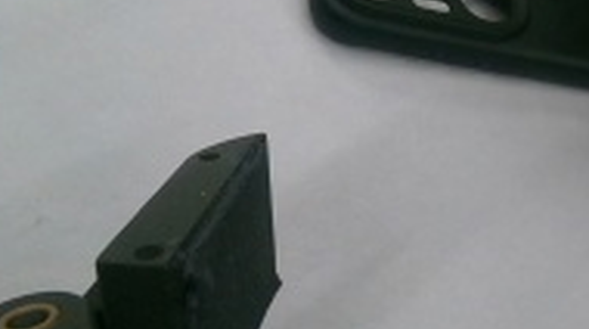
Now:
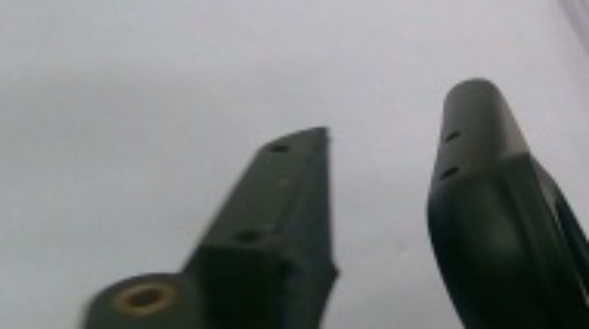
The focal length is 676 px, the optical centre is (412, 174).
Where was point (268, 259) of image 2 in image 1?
on the gripper
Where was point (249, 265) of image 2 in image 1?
on the gripper
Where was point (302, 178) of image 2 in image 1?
on the gripper
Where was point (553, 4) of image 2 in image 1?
out of view
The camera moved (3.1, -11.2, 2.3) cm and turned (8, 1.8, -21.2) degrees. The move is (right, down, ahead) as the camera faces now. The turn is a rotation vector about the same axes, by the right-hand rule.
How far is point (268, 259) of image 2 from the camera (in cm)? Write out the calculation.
In image 1: it moves with the camera, so can't triangulate
Depth ≈ 7.5 cm
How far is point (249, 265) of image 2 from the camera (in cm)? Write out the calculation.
In image 1: it moves with the camera, so can't triangulate
Depth ≈ 7.5 cm
